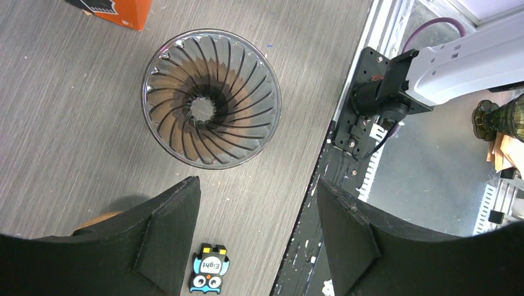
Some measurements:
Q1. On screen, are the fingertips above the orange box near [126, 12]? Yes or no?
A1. No

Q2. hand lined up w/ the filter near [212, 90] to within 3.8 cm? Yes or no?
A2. No

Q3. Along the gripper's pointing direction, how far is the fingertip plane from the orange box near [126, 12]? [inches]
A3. 9.9 in

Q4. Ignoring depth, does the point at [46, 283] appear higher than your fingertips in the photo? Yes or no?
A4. No

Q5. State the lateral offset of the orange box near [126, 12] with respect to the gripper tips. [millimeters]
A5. 162 mm to the left

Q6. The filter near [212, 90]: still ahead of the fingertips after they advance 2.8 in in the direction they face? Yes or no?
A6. Yes

